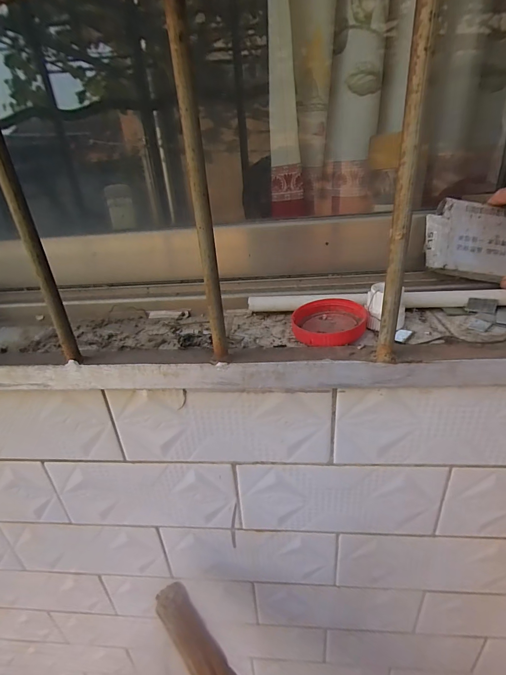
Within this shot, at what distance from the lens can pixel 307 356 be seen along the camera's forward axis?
274 mm

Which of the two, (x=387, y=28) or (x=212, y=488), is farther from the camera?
(x=387, y=28)

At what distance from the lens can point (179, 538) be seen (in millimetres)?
387

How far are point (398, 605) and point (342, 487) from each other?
0.22m

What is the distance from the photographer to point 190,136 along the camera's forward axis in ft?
0.67

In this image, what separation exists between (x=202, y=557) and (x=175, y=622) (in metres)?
0.06

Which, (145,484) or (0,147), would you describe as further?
(145,484)

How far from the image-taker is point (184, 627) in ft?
1.15

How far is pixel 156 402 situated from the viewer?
30.1 centimetres

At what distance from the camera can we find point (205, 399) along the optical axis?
0.970 feet

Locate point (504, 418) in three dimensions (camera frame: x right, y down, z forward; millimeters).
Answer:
(210, 67, 278)

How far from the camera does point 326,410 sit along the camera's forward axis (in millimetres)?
290

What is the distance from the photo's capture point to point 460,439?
0.955 feet

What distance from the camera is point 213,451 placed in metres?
0.32

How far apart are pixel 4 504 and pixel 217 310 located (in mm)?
362

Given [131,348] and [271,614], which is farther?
[271,614]

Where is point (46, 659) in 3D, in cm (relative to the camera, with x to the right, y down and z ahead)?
(-35.3, 55.0, 57.1)

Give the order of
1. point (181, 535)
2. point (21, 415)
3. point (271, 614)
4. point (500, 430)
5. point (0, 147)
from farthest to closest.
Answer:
point (271, 614), point (181, 535), point (21, 415), point (500, 430), point (0, 147)

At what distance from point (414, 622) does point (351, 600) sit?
0.288 feet

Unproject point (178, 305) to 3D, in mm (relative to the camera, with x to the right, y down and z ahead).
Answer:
(-82, -36, 371)

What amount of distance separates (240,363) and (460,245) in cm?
24.3

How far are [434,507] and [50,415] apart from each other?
0.38 m

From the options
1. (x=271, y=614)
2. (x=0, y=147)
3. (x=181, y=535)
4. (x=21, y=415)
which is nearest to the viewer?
(x=0, y=147)
